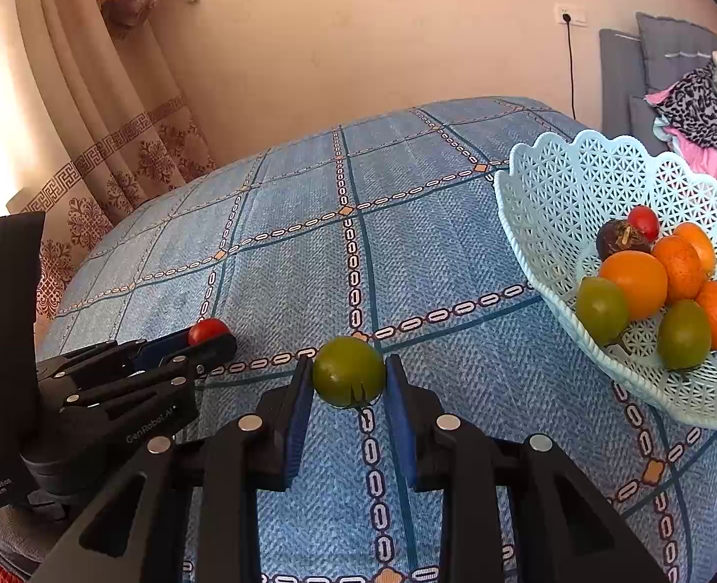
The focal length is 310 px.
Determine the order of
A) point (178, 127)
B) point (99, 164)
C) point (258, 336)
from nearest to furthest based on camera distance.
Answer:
1. point (258, 336)
2. point (99, 164)
3. point (178, 127)

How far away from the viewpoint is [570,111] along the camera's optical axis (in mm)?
934

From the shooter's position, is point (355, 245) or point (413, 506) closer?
point (413, 506)

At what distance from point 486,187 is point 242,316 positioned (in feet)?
0.706

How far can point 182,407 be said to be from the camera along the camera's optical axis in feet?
0.351

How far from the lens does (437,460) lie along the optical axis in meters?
0.068

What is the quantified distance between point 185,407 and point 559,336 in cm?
18.2

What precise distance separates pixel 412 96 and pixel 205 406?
44.72 inches

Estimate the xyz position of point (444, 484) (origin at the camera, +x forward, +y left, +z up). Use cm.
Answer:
(6.5, -2.2, -4.9)

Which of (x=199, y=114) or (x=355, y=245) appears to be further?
(x=199, y=114)

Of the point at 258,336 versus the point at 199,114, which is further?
the point at 199,114

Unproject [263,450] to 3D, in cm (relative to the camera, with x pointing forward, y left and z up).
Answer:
(7.0, 2.4, -4.2)

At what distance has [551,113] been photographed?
30.4cm

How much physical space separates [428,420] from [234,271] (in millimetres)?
220

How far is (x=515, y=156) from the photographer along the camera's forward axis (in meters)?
0.152

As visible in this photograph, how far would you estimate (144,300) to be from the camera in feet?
0.837

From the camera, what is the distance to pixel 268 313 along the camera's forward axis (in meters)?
0.206

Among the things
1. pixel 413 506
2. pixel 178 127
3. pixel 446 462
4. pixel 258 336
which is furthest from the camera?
pixel 178 127

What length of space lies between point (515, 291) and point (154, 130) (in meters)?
0.884

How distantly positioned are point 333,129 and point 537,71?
3.416ft

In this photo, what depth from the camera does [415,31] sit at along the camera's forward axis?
76.4 centimetres

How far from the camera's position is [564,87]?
859mm

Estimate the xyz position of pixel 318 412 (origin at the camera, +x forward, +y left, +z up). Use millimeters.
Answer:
(152, 21, -63)
